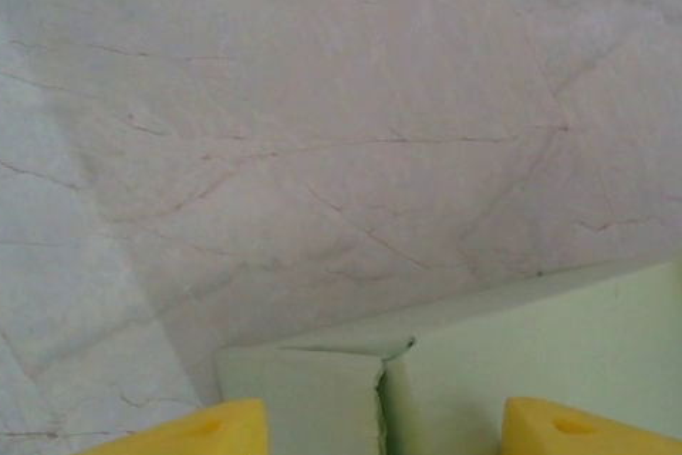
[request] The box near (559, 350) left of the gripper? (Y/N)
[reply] N
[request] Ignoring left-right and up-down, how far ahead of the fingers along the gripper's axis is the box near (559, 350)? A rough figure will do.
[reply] 0.02m
